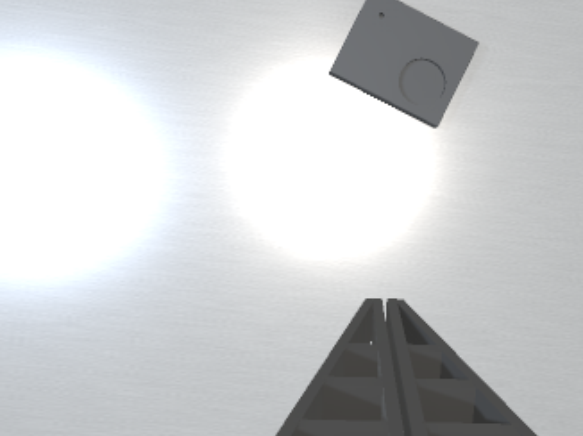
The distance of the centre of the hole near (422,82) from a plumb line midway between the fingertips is 0.15 m.
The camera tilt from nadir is 1°.
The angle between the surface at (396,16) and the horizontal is 0°.
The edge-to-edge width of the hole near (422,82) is 0.04 m.
